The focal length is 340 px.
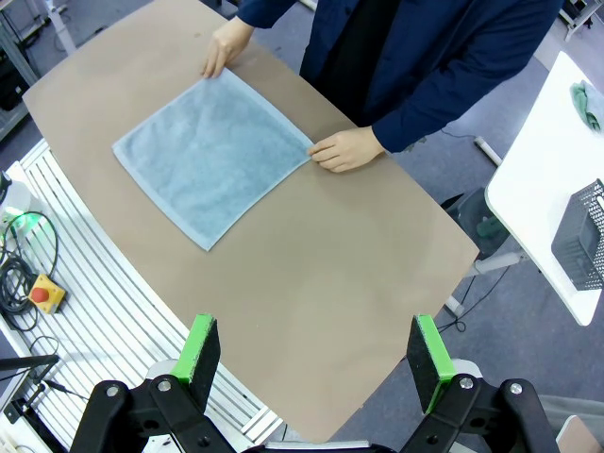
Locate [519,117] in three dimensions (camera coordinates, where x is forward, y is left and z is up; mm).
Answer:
(2110, -1625, 870)

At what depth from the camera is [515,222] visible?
831 mm

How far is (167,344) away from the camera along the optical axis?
2.437 ft

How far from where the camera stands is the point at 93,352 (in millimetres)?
707

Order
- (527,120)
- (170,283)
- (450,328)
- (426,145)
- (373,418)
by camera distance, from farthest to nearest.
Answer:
1. (426,145)
2. (450,328)
3. (373,418)
4. (527,120)
5. (170,283)

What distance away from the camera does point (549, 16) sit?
1.224 ft

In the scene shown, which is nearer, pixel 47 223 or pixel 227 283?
pixel 227 283

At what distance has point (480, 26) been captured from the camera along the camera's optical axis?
45.3 centimetres

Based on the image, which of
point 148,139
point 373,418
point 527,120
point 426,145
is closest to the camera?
point 148,139

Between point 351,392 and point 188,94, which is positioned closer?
point 351,392

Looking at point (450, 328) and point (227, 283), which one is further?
point (450, 328)

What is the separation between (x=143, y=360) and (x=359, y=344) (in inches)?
19.90

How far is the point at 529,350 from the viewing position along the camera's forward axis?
166.8cm

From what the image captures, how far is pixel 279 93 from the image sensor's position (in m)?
0.795

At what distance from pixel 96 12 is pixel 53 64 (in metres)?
0.531

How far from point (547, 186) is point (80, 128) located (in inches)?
53.03

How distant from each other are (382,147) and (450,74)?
224 mm

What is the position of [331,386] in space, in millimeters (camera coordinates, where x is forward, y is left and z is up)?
(646, -58, -310)

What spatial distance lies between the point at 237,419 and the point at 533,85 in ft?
10.282

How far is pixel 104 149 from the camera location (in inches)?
27.26

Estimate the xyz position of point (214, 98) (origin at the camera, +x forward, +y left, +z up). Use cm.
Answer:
(76.4, 21.2, 32.4)

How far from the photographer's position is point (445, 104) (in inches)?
23.47

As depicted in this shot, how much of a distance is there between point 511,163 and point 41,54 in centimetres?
290.6
